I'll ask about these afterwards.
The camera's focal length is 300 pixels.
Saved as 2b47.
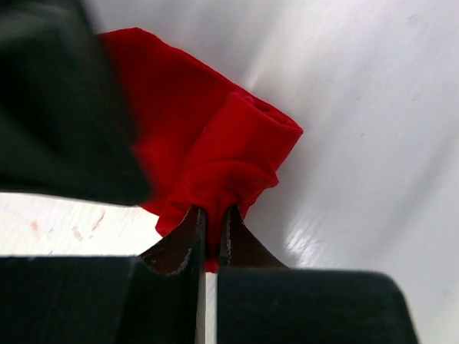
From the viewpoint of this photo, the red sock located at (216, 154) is 12.9 cm away.
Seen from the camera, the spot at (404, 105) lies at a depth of 15.2 cm.
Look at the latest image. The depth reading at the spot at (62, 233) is 17.8 cm.
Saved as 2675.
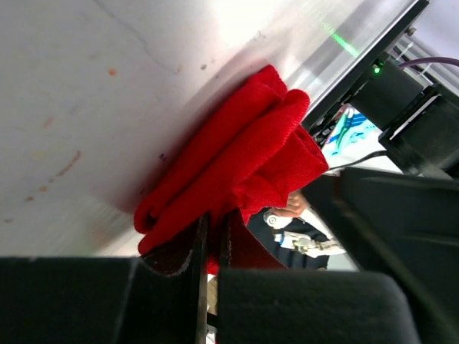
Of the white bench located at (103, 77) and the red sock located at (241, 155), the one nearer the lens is the white bench.
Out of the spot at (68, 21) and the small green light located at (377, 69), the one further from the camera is the small green light located at (377, 69).
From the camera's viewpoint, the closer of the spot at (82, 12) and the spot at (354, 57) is the spot at (82, 12).
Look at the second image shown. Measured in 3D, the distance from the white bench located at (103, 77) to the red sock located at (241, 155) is 7.5 cm.
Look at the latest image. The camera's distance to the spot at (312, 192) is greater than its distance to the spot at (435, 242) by 5.7 cm.
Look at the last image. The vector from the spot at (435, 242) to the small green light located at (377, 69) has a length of 25.6 cm.
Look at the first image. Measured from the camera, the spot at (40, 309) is 3.1 cm away.
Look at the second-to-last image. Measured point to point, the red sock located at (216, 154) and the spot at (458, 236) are 13.4 cm apart.
